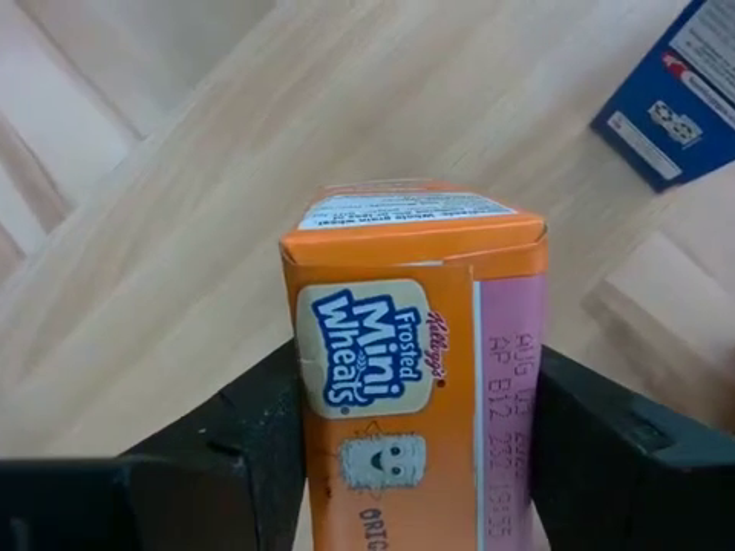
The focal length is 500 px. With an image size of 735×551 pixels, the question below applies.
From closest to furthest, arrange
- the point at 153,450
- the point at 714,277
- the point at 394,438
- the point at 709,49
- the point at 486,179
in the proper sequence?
the point at 153,450 → the point at 394,438 → the point at 709,49 → the point at 486,179 → the point at 714,277

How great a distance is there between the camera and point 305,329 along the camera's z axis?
8.0 centimetres

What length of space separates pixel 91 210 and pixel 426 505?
0.23m

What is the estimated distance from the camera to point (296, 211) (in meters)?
0.23

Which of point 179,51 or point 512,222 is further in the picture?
point 179,51

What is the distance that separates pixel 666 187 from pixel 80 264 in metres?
0.27

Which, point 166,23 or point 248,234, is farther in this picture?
point 166,23

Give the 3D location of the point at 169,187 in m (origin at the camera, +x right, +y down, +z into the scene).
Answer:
(-0.095, -0.042, 0.244)

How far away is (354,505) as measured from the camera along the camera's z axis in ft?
0.29

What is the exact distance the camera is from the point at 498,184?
21.9cm

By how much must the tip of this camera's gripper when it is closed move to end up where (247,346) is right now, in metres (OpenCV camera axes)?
(-0.066, 0.014, 0.122)

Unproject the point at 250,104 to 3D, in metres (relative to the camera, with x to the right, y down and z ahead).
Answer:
(-0.056, -0.081, 0.240)

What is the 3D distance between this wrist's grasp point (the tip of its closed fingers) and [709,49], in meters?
0.11

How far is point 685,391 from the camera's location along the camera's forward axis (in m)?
0.24

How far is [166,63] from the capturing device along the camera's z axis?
297 mm

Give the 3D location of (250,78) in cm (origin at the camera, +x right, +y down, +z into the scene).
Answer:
(-5.6, -9.4, 24.1)

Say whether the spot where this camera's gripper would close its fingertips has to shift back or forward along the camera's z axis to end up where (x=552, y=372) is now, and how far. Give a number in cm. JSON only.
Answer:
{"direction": "back", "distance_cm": 2.4}

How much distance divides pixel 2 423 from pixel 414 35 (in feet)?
0.89

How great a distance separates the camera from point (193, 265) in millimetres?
239

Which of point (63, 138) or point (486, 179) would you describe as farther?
point (63, 138)

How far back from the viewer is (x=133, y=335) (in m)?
0.24

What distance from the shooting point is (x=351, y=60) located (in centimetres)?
23.4

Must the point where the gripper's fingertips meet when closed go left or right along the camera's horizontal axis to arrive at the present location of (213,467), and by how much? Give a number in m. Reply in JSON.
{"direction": "left", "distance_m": 0.028}

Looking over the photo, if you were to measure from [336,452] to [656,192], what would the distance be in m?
0.18

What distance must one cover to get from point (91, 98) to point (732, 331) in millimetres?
372

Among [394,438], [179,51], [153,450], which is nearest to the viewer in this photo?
[153,450]
